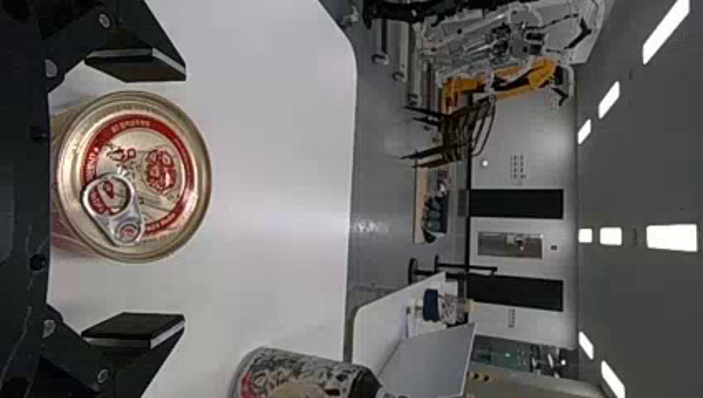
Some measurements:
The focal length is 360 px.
Taking depth into account, the spot at pixel 617,296 and the spot at pixel 249,45 are 725 cm apart.
In camera coordinates, the spot at pixel 682,372 has a depth of 377 cm.
The spot at pixel 249,45 appears at a camera distance of 28 cm.
The spot at pixel 390,32 is farther from the camera than the spot at pixel 287,113 by 301 cm.
The vector from the spot at pixel 682,372 to the spot at pixel 204,304 has a length of 533 cm.
The spot at pixel 617,296 appears at a camera distance of 578 cm.
Looking through the camera, the spot at pixel 204,304 is about 24 cm away.
